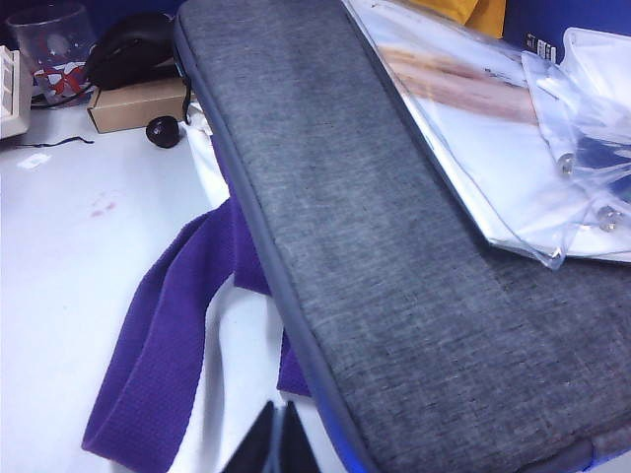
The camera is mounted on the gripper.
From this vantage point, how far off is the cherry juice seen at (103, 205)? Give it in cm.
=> 36.0
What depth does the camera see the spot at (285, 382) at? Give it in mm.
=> 212
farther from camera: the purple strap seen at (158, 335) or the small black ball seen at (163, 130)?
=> small black ball
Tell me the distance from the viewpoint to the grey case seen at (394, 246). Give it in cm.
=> 18.2
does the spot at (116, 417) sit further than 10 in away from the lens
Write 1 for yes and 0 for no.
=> 0
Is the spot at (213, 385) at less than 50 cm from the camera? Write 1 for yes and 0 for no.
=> 1
